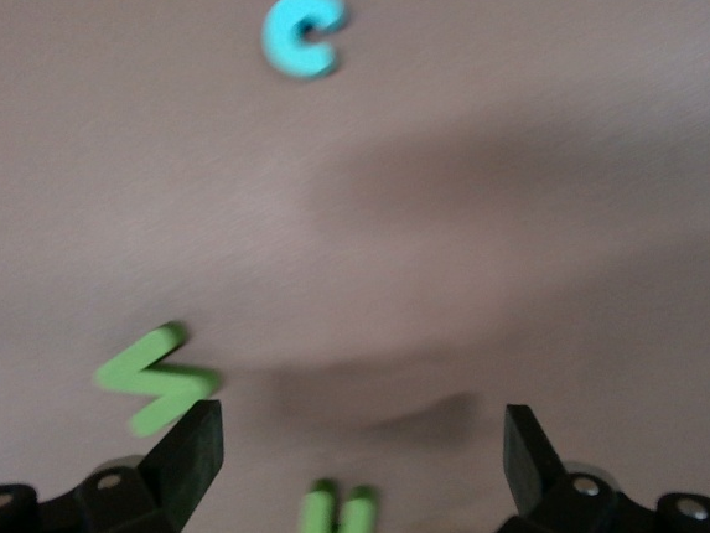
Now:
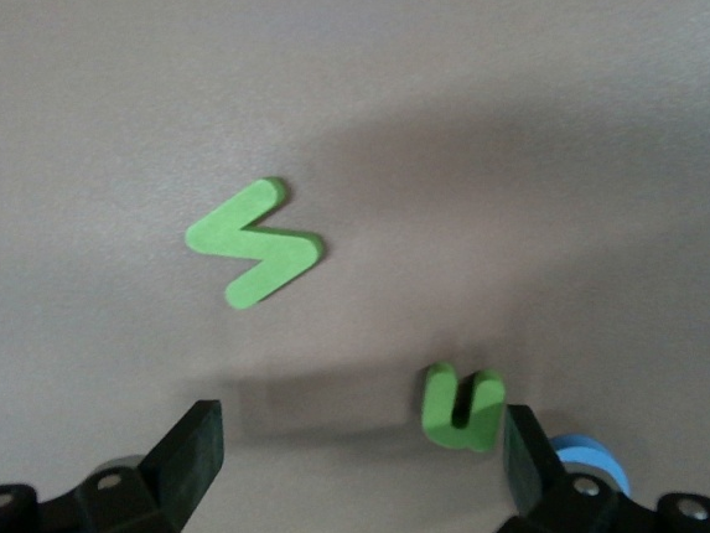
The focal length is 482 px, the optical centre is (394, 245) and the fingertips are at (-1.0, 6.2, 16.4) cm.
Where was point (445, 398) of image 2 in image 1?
[316, 515]
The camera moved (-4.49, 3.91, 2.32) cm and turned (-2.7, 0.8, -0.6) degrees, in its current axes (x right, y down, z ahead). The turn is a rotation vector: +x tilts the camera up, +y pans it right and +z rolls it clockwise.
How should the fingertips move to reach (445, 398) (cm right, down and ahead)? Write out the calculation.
Match in image 1: (316, 515)
Lens distortion: small
With the camera's turn undone = (316, 515) rotated by (2.7, -0.8, 0.6) degrees = (308, 486)
Parallax in x = 308 - 445 = -137 px
Pixels from centre = 308 - 394 = -86 px
Depth = (focal length * move right - pixels from centre * move ahead) / parallax = (482 * (-4.49) - (-86) * 2.32) / (-137) = (-2164.18 - (-199.52)) / (-137) = -1964.66 / (-137) = 14.3 cm
Right of the camera = (x - centre x) * depth / focal length = (445 - 394) * 14.3 / 482 = 1.5 cm
Down from the camera = (y - centre y) * depth / focal length = (398 - 245) * 14.3 / 482 = 4.5 cm
Offset = (right, down, depth) - fingertips = (1.5, 4.5, 14.3) - (-1.0, 6.2, 16.4) = (2.5, -1.7, -2.1) cm
Between the fingers? no
